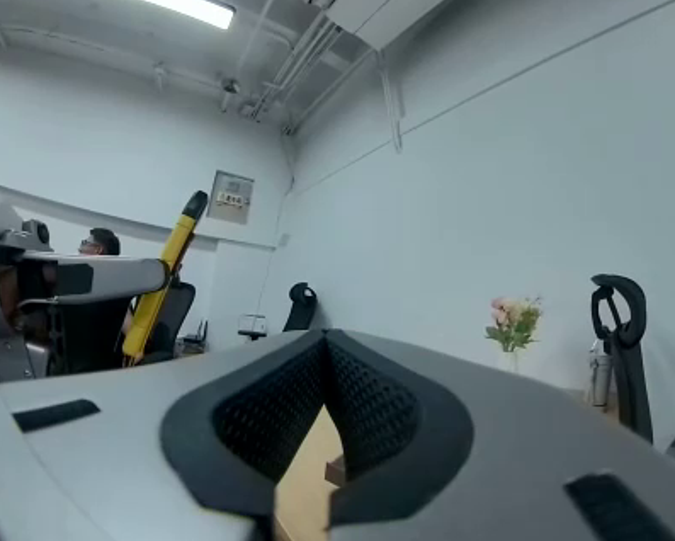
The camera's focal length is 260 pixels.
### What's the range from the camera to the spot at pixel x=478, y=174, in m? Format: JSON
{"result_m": 1.12}

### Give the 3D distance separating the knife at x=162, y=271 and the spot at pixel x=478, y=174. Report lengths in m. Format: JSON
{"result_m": 1.35}

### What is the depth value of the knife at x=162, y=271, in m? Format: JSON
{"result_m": 0.17}

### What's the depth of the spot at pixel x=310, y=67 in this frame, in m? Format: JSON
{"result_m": 1.95}

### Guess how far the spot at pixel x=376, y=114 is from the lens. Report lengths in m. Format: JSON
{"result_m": 1.77}

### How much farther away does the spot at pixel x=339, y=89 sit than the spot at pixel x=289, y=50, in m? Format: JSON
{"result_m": 0.37}

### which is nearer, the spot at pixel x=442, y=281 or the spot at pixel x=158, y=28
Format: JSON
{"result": "spot at pixel x=442, y=281"}

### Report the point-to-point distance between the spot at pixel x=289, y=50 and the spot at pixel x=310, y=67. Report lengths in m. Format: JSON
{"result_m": 0.26}

